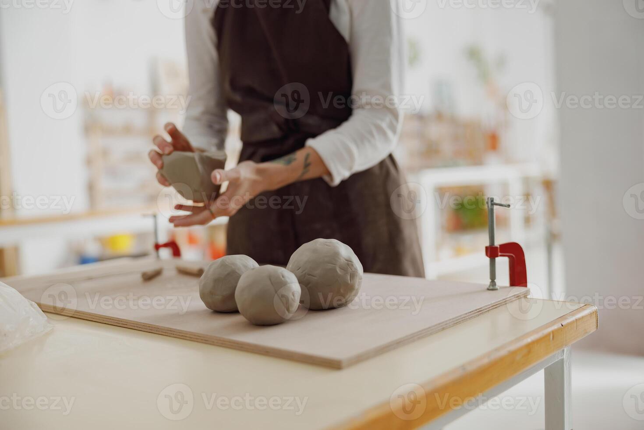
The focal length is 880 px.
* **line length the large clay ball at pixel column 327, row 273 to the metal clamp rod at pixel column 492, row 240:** 0.31 metres.
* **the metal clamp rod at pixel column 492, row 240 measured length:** 0.15 metres.
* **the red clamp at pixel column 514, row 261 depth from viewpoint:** 1.39 metres.
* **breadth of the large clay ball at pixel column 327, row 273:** 0.10 metres.
